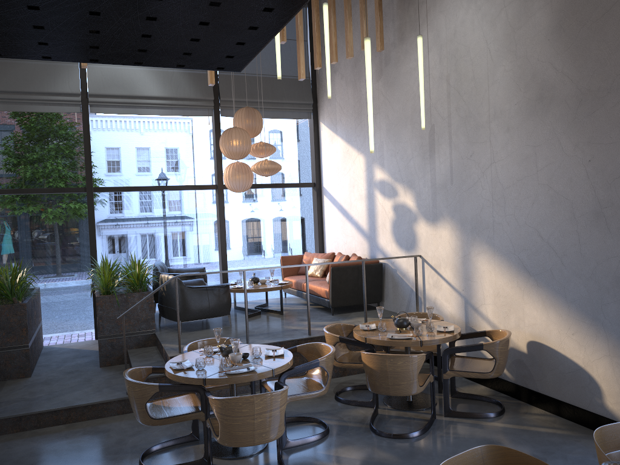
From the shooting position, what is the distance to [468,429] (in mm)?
4785

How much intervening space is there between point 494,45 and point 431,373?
3376 mm

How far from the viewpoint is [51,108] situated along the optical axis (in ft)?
26.9

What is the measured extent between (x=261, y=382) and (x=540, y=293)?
2.79 metres

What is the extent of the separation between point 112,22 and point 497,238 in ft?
17.3

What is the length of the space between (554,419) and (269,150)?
212 inches

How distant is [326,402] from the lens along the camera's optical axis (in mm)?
5631

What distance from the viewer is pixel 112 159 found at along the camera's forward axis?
24.6 meters

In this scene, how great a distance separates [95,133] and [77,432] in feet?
70.6

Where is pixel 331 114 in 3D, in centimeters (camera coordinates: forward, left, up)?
(928, -37, 205)

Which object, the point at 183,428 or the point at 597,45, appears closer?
the point at 597,45

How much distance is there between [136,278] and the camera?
7098mm

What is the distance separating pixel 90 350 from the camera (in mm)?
7702

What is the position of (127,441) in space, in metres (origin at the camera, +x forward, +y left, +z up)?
(4.87, 1.66, -1.89)

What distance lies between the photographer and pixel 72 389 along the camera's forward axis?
5.92m

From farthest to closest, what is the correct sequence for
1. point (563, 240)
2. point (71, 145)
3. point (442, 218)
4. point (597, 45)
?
point (71, 145)
point (442, 218)
point (563, 240)
point (597, 45)

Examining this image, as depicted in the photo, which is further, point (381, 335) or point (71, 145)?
point (71, 145)

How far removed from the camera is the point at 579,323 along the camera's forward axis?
474 centimetres

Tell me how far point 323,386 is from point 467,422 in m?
1.38

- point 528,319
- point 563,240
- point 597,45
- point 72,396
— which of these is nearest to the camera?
point 597,45

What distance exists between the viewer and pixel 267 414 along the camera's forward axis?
372 cm

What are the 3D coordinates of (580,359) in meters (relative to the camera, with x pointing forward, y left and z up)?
(4.75, -2.40, -1.12)

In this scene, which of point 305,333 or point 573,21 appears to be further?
point 305,333
